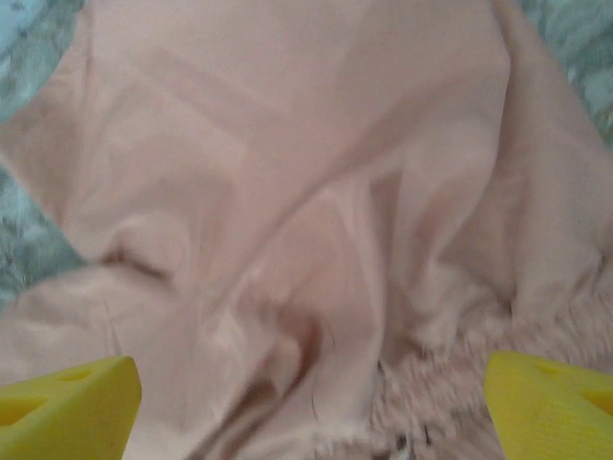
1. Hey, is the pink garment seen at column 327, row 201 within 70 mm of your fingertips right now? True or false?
False.
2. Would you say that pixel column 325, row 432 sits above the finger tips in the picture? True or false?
False.
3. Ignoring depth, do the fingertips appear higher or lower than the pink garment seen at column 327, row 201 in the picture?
Lower.
